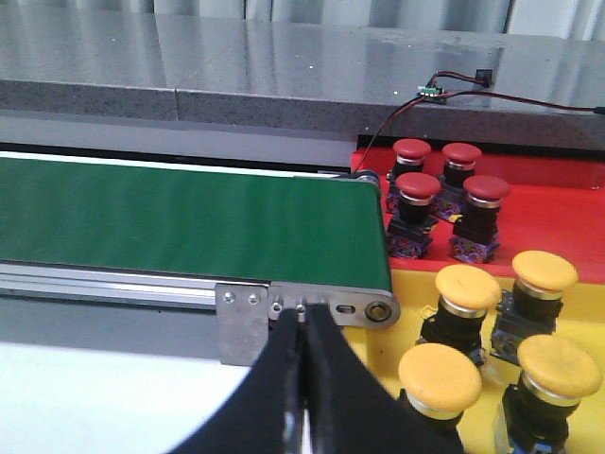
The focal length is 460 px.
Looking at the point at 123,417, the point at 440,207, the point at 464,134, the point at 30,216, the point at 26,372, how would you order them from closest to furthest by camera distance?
the point at 123,417 < the point at 26,372 < the point at 30,216 < the point at 440,207 < the point at 464,134

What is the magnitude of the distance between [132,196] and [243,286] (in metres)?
0.146

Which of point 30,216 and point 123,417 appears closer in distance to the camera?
point 123,417

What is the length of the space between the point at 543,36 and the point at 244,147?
0.785 metres

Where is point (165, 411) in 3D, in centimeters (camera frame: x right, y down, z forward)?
(-8.2, 12.0, 28.7)

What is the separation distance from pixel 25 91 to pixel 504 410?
59.4cm

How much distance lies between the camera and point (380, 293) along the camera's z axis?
0.281 m

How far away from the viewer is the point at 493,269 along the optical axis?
14.57 inches

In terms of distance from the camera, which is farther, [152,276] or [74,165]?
[74,165]

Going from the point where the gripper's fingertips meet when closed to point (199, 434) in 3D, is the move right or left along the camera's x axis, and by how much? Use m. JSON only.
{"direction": "left", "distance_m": 0.017}

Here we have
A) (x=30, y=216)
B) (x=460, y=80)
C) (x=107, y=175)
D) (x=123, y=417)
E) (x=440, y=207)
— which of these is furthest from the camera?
(x=460, y=80)

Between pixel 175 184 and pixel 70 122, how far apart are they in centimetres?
28.2

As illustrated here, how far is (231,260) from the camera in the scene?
0.305 metres

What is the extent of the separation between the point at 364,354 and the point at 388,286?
46mm

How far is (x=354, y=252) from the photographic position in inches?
12.55

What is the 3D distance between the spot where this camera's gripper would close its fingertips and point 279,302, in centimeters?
17.3

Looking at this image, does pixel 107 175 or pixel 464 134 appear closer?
pixel 107 175

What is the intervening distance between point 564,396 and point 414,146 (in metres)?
0.292

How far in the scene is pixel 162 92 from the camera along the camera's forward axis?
54.7 cm

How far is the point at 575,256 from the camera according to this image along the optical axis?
443mm

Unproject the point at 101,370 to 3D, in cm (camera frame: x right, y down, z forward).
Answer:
(-13.1, 10.2, 31.2)

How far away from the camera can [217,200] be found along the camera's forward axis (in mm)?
377

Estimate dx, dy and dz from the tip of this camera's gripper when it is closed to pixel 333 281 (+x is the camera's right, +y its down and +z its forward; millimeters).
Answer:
(18, 9, 173)

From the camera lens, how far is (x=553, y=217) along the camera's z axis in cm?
50.8

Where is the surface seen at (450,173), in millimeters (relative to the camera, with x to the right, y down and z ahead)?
(152, -43, 470)

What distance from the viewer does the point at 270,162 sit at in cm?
60.0

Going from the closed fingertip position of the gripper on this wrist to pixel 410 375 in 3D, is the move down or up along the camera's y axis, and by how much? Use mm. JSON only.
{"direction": "down", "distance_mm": 43}
